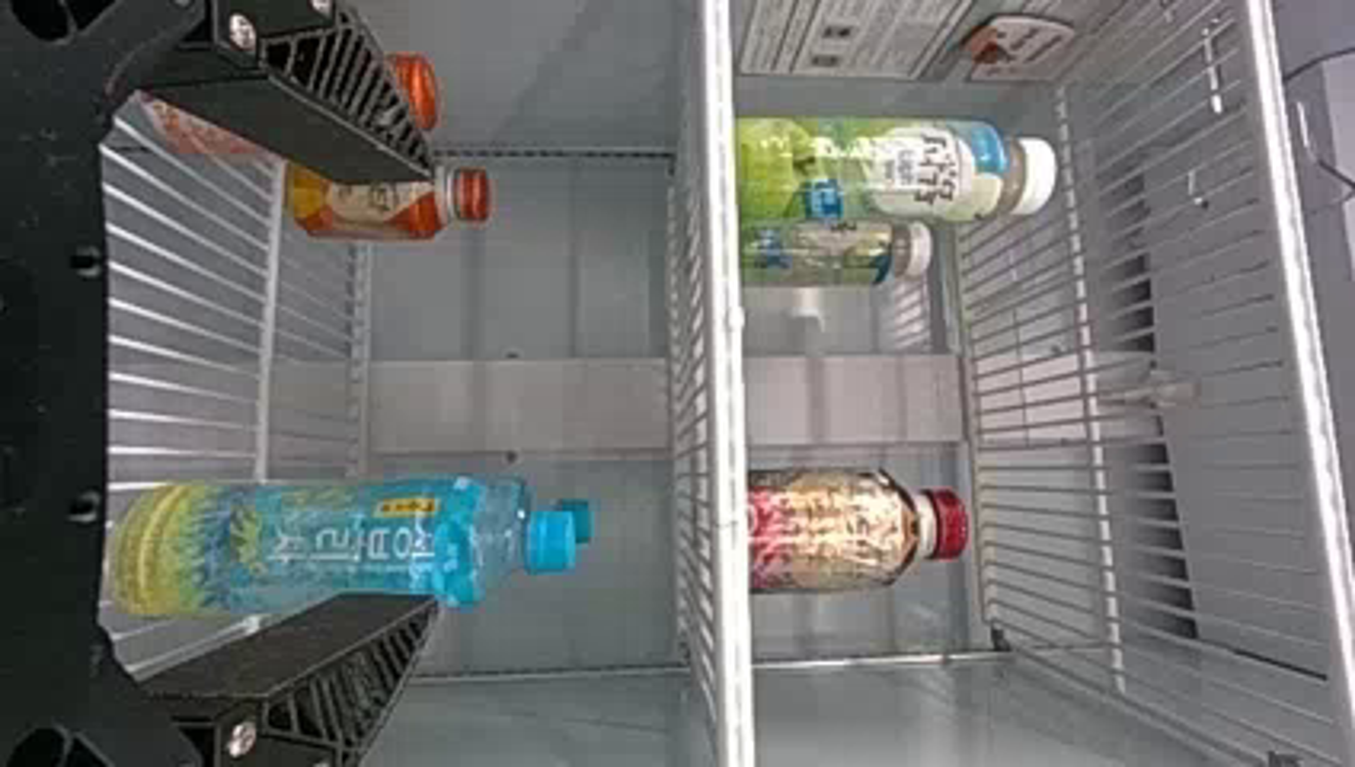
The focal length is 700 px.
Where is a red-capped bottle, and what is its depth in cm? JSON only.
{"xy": [832, 532], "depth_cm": 35.1}
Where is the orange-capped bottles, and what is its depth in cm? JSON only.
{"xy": [372, 209], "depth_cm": 46.9}
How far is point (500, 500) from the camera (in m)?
0.355
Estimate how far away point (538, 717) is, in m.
0.487
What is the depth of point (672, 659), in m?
0.612
